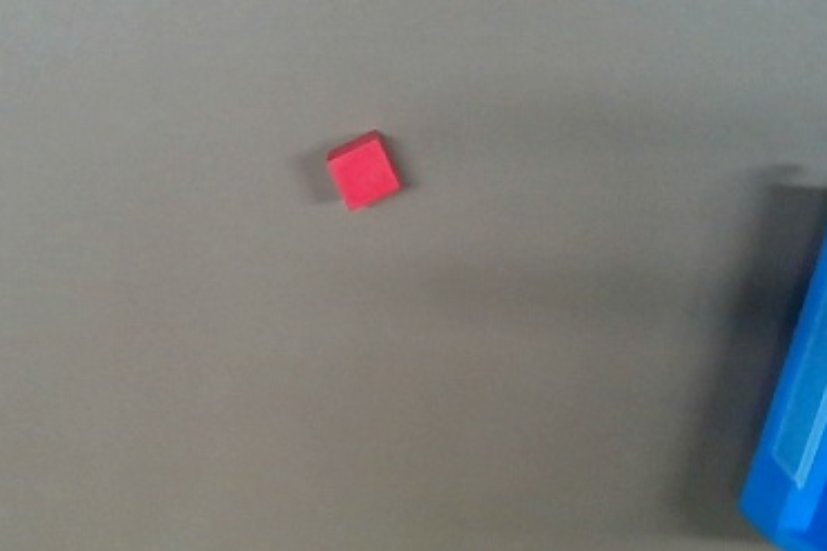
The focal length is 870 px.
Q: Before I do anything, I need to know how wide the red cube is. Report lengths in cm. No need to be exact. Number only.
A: 3
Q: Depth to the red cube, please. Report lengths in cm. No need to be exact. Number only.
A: 53
